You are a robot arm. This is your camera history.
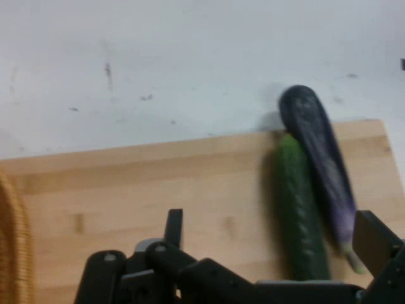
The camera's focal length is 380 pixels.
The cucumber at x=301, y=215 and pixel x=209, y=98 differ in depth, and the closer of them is the cucumber at x=301, y=215.
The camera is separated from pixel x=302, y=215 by 36.2 cm.
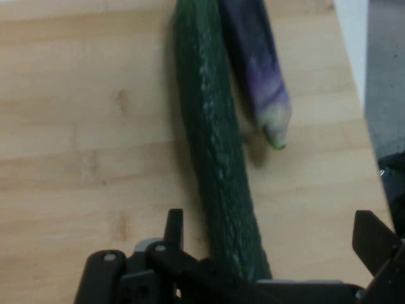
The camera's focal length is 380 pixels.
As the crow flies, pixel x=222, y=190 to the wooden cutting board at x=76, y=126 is 12.5 cm.
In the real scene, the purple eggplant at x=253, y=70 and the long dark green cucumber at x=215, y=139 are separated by 5.9 cm, point to point.
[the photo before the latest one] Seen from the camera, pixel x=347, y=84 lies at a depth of 45.7 cm.
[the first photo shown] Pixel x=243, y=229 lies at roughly 39.1 cm from the camera.
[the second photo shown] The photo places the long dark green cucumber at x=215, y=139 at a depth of 26.1 cm.
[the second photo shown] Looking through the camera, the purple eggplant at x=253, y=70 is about 27.7 cm away.
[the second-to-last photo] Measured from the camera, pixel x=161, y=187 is 40.6 cm away.
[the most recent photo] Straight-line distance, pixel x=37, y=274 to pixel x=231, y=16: 23.1 cm.
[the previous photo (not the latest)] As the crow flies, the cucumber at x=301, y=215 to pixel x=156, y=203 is 14.6 cm.
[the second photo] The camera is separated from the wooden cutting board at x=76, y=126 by 29.5 cm.
